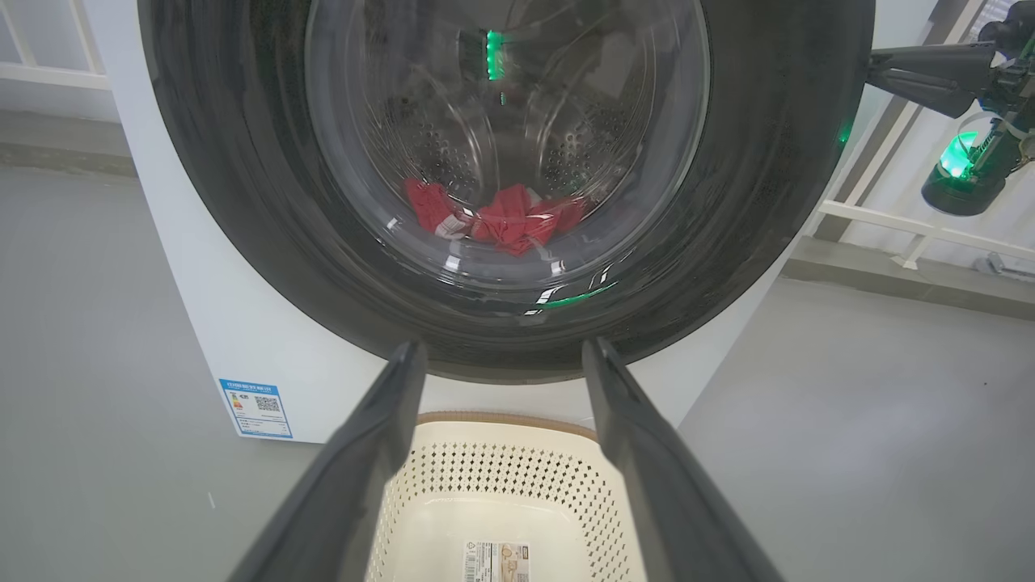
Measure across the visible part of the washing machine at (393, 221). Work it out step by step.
Actual size ≈ 54.8 cm
Edge pixels: (155, 221), (804, 221)
Apparent size = 804 − 155 = 649 px
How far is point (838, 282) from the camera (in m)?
1.39
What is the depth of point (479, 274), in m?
0.42
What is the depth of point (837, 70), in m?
0.26
